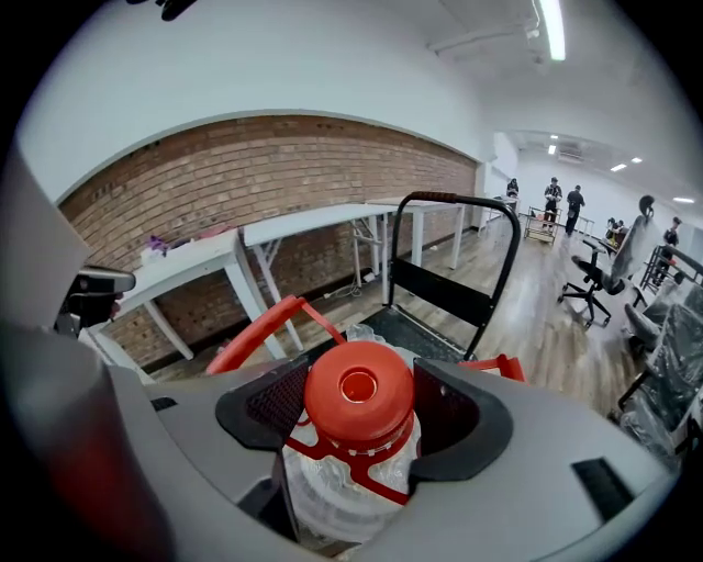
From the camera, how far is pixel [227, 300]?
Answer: 102.4 centimeters
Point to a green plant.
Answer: not in frame
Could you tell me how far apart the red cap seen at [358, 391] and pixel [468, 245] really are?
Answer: 291.3 centimeters
